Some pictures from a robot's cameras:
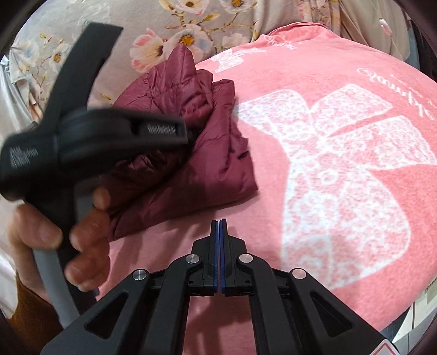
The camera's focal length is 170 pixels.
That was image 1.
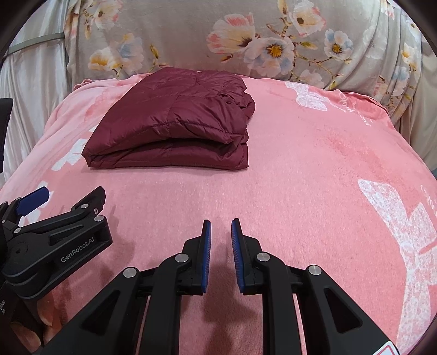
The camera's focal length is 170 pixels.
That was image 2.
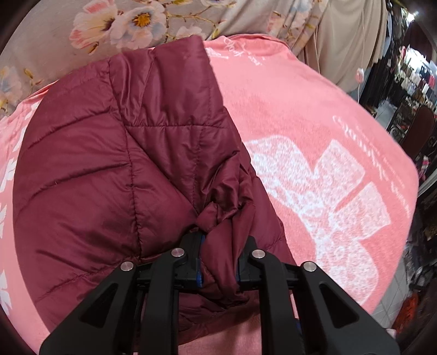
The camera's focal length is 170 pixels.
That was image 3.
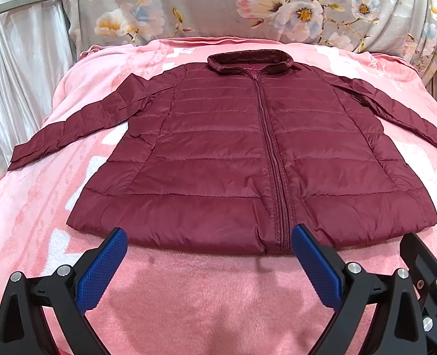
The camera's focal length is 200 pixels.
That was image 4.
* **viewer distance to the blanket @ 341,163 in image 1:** 4.9 inches.
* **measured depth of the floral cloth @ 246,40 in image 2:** 18.1 inches.
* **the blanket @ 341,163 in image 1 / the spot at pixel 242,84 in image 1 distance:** 11.4 inches.
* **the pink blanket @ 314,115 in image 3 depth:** 11.9 inches.
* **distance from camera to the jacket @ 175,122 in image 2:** 7.0 inches.
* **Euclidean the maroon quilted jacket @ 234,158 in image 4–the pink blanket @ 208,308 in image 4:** 7.0 inches.
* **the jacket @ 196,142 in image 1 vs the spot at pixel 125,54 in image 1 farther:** The spot at pixel 125,54 in image 1.
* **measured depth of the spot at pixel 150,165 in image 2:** 8.4 inches.
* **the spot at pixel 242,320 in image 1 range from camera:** 3.4 inches.
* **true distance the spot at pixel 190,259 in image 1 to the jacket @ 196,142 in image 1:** 4.9 inches.
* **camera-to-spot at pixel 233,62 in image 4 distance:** 20.9 inches.
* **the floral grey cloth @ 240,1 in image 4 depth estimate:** 19.6 inches.
